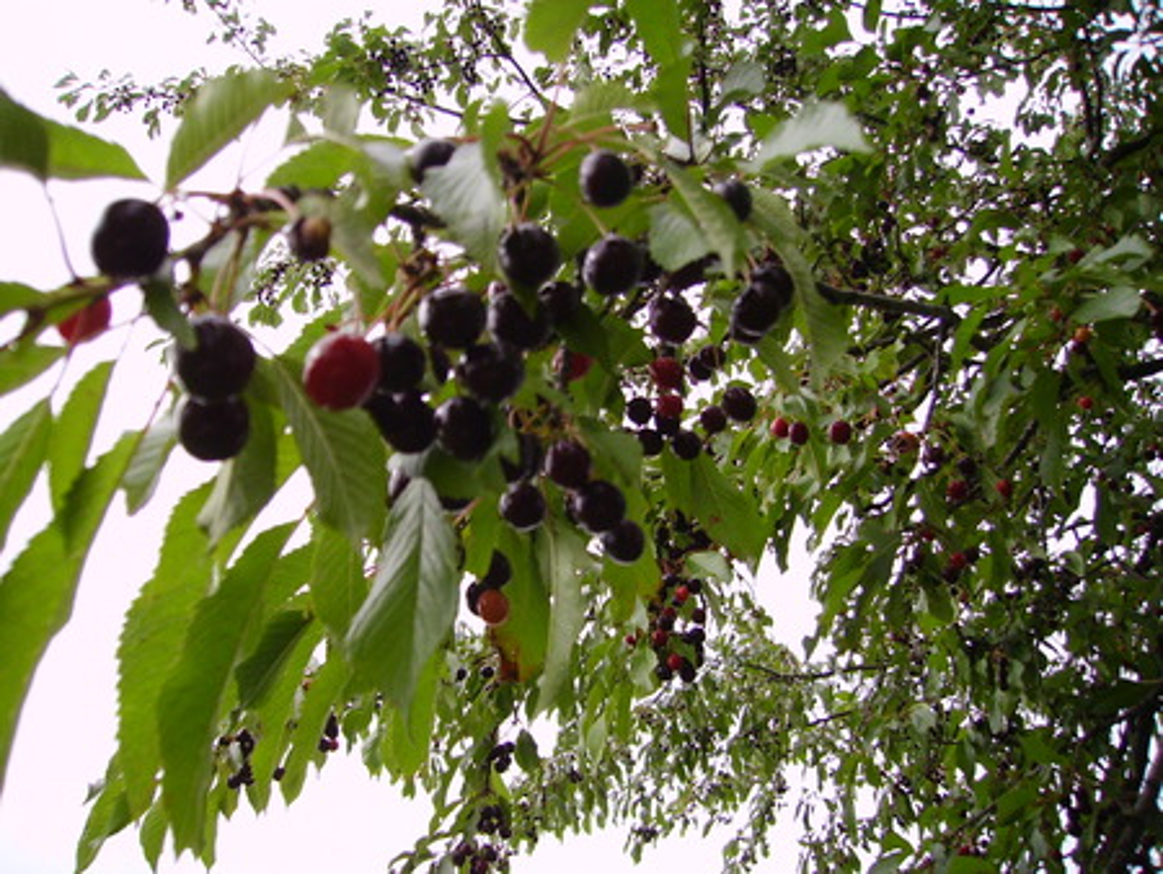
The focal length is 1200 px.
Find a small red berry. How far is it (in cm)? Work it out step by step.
Position in the image: (342, 371)
Edges: (311, 399), (370, 345)
Apparent size = sqrt((370 - 311)**2 + (399 - 345)**2) = 80 px
Real size ~ 1.6 cm
Distance from the camera = focal length * real size / apparent size = 1200 * 1.6 / 80 = 24.0 cm
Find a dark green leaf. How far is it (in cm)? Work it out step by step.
Position in the image: (208, 686)
Edges: (174, 846), (264, 531)
Apparent size = sqrt((264 - 174)**2 + (846 - 531)**2) = 328 px
Real size ~ 7.0 cm
Distance from the camera = focal length * real size / apparent size = 1200 * 7.0 / 328 = 25.6 cm
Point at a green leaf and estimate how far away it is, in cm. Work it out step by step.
Position in the image: (158, 642)
Edges: (130, 808), (195, 490)
Apparent size = sqrt((195 - 130)**2 + (808 - 490)**2) = 325 px
Real size ~ 7.3 cm
Distance from the camera = focal length * real size / apparent size = 1200 * 7.3 / 325 = 27.0 cm
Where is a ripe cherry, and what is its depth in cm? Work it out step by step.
Position in the image: (215, 358)
Edges: (210, 399), (223, 316)
Apparent size = sqrt((223 - 210)**2 + (399 - 316)**2) = 84 px
Real size ~ 1.6 cm
Distance from the camera = focal length * real size / apparent size = 1200 * 1.6 / 84 = 22.9 cm
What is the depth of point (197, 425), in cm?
23.4
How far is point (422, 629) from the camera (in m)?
0.26
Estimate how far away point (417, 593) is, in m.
0.26
